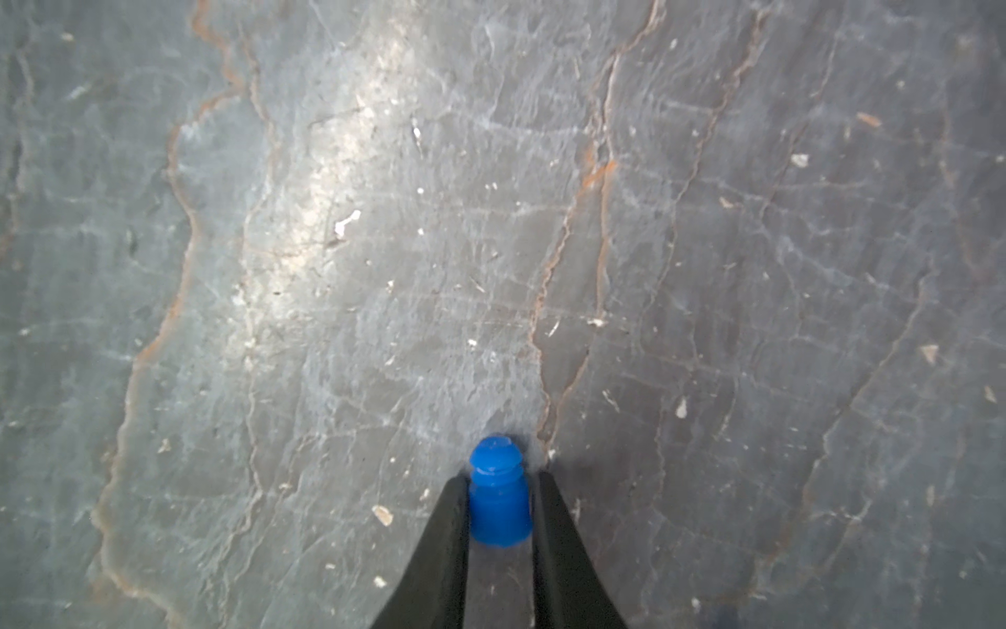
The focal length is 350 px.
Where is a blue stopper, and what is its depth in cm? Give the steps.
Pixel: (499, 491)
Endpoints: (469, 493), (529, 490)
Size in pixels = sqrt((529 - 469)^2 + (493 - 490)^2) = 60 px
Actual size ≈ 1.6 cm
Depth = focal length * actual size / size in pixels = 350 * 1.6 / 60 = 9.3 cm
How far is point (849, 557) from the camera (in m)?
0.11
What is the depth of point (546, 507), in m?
0.09
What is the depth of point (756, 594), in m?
0.11
